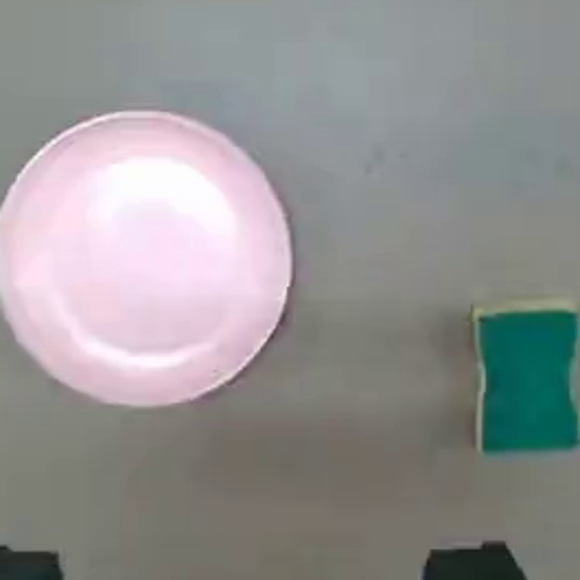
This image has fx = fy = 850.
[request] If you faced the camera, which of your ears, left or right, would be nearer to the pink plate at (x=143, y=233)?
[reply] right
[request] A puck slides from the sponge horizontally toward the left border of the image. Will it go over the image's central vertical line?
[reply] yes
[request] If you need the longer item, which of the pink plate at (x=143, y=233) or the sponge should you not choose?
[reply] the sponge
